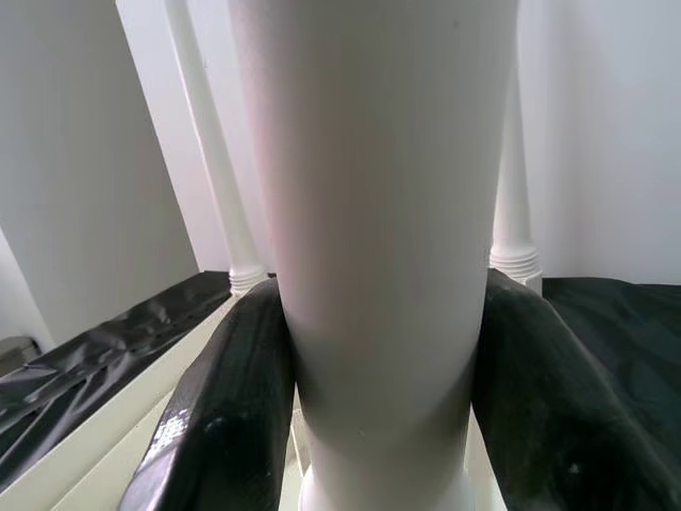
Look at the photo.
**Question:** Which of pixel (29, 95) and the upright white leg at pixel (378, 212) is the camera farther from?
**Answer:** Pixel (29, 95)

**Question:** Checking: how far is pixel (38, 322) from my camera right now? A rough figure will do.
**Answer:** 916 millimetres

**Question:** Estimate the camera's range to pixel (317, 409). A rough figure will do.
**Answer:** 77 millimetres

